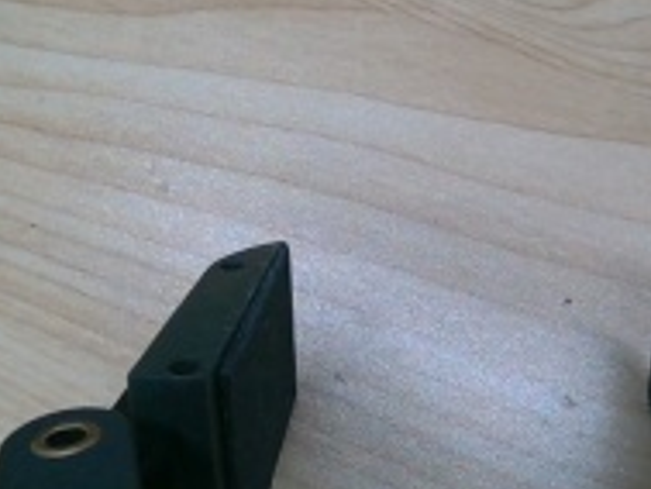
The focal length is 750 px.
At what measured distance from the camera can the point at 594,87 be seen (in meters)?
0.134

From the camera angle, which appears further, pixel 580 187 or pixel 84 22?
pixel 84 22

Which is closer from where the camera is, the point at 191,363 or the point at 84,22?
the point at 191,363

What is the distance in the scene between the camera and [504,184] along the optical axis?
0.124 metres

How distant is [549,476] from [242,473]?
0.048m

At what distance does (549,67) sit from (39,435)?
109 mm

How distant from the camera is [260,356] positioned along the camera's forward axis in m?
0.079

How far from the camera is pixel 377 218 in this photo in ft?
0.404

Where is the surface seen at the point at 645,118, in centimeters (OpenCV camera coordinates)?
(5.7, -2.3, 12.9)

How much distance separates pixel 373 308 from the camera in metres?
0.115

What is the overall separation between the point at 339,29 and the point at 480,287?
0.202 feet

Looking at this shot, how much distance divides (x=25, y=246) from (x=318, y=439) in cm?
5.8

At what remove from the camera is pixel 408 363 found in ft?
0.359

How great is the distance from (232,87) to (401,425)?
7.1cm

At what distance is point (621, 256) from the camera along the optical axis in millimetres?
115

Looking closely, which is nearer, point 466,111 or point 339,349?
point 339,349

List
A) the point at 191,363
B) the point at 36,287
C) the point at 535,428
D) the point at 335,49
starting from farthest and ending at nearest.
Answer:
the point at 335,49
the point at 36,287
the point at 535,428
the point at 191,363

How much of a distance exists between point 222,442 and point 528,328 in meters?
0.058

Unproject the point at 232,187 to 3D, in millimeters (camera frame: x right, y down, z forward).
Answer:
(-15, -9, 129)

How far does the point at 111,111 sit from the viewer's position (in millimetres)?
140

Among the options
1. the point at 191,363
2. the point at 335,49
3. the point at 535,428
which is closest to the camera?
the point at 191,363

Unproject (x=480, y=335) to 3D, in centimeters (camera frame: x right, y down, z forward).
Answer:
(2.4, 1.4, 11.1)

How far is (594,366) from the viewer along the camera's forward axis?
4.17 inches
